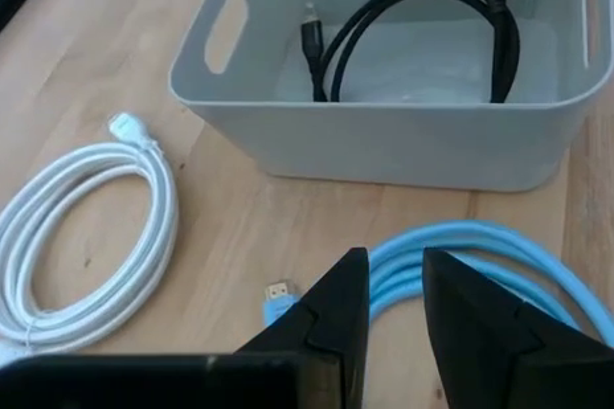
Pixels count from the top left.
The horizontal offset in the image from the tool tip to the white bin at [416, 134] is 1.7cm to the right.
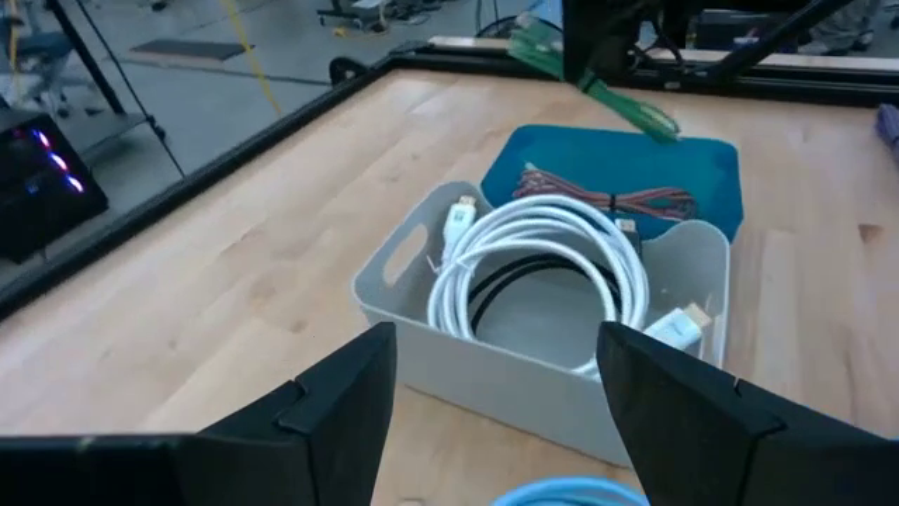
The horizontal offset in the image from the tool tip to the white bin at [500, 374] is 1.5cm to the right.
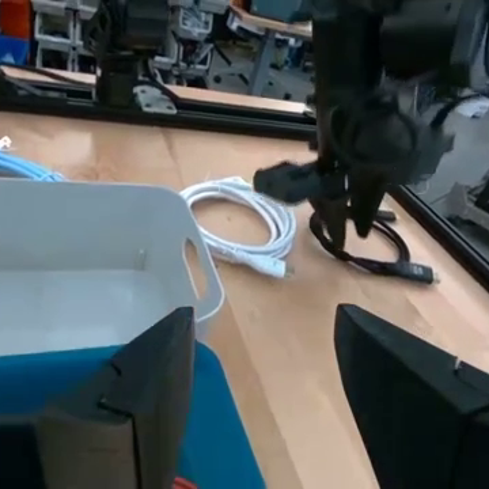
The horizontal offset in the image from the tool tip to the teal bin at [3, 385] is 11.6cm to the left.
